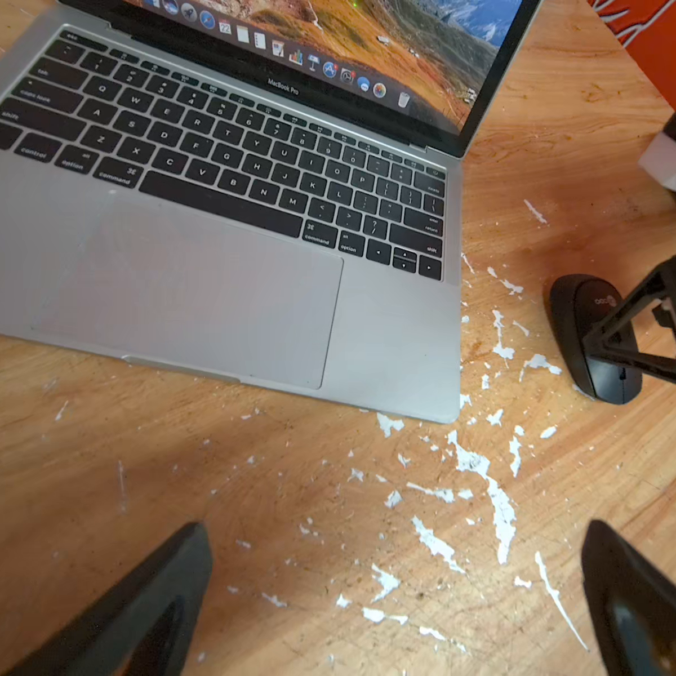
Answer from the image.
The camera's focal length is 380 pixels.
Q1. Is it false or true that the slim silver-grey laptop lies on the side of the black mouse opposite the left?
A1. false

Q2. Someone sharing the camera's viewpoint is told to glance toward the black mouse. With 12 o'clock straight ahead, should they glance nearer 9 o'clock or 3 o'clock?
A2. 3 o'clock

Q3. If the robot turns its camera a little to the right, does the slim silver-grey laptop move toward the middle of the view?
A3. no

